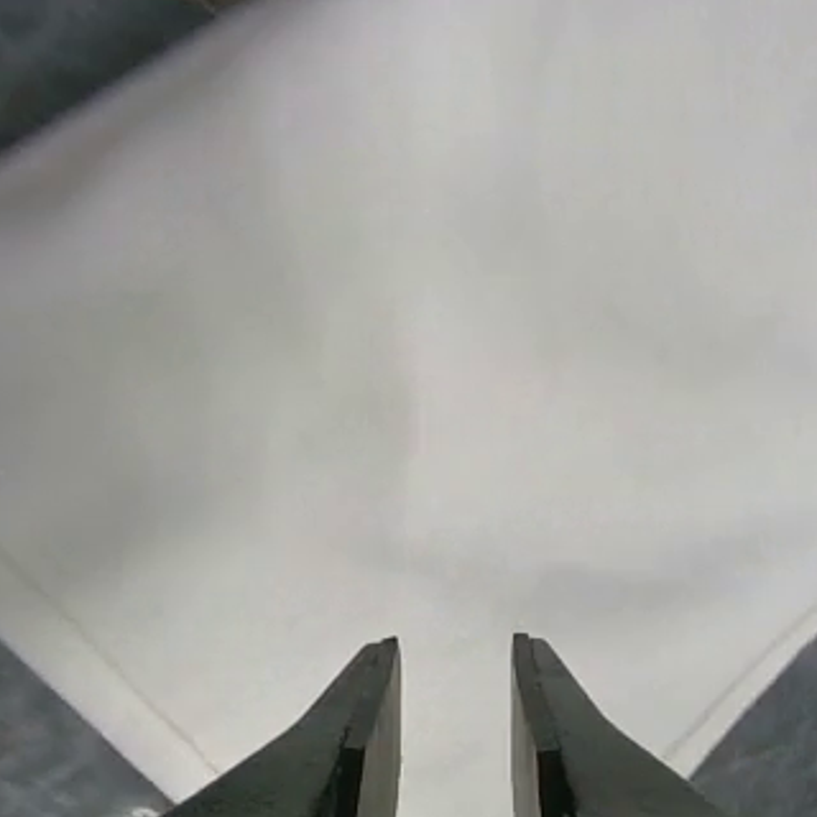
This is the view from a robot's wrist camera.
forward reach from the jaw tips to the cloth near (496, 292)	87 mm
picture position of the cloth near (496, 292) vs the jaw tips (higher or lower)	higher
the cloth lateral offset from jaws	8 mm right
